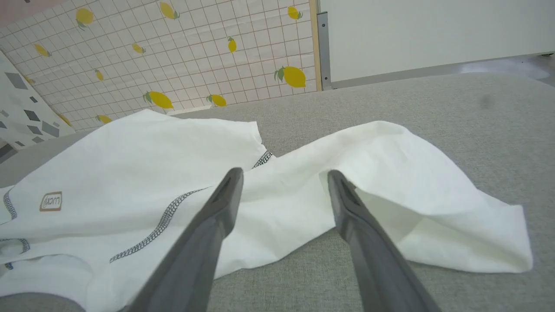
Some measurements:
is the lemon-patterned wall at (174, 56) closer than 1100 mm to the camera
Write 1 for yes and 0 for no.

1

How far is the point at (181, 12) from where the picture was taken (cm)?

69.8 cm

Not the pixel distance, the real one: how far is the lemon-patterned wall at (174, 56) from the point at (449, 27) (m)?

1.086 m

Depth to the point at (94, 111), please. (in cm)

98.5 cm

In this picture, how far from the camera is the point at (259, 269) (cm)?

14.2 cm

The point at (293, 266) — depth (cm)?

13.9 cm

